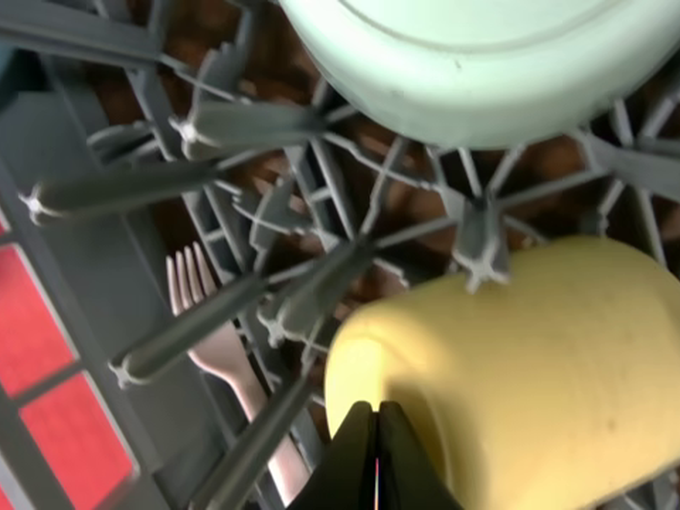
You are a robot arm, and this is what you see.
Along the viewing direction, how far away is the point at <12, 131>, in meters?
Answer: 0.183 meters or so.
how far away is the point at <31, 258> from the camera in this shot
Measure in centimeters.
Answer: Maybe 18.0 centimeters.
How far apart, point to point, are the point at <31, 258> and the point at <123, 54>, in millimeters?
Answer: Around 84 millimeters.
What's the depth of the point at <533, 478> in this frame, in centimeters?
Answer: Somewhere near 9.0 centimeters.
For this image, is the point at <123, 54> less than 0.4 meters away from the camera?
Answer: yes
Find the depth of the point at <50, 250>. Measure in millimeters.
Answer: About 185 millimeters.
